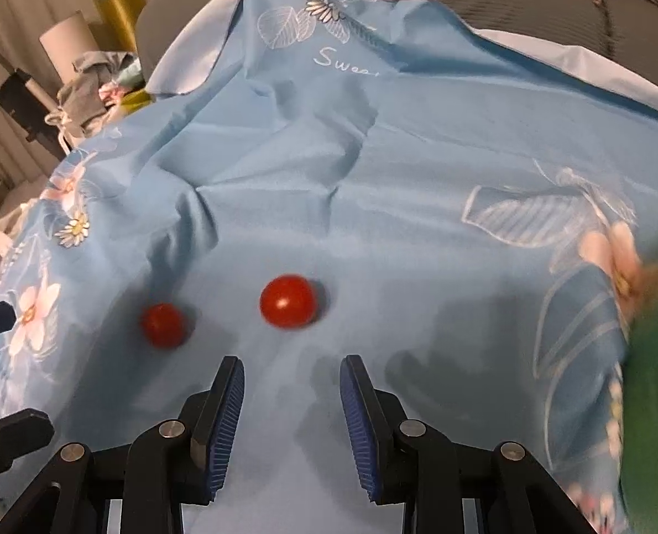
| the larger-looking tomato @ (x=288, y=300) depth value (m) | 0.18 |
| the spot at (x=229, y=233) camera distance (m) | 0.24 |
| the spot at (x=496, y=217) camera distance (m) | 0.19 |
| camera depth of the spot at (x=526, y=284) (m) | 0.17 |
